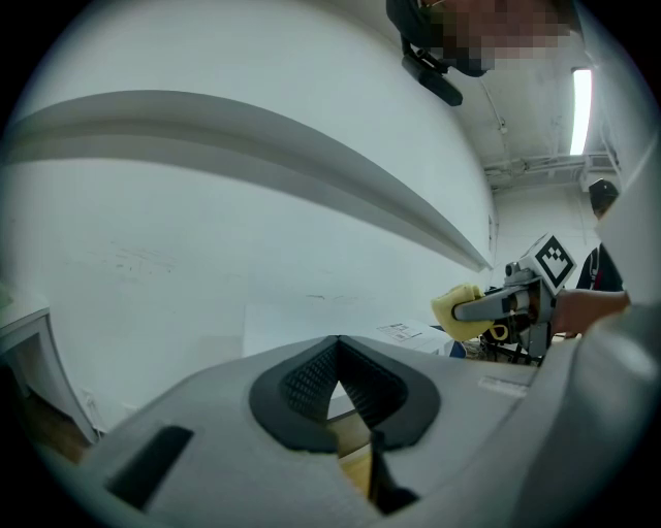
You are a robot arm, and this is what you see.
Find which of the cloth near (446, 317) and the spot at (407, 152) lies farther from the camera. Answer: the spot at (407, 152)
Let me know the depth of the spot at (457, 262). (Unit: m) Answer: 1.24 meters
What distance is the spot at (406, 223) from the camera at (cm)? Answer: 81 centimeters
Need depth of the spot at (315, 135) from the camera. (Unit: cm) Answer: 40 centimeters
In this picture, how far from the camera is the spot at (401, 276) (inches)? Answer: 32 inches
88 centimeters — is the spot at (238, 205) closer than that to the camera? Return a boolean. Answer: true
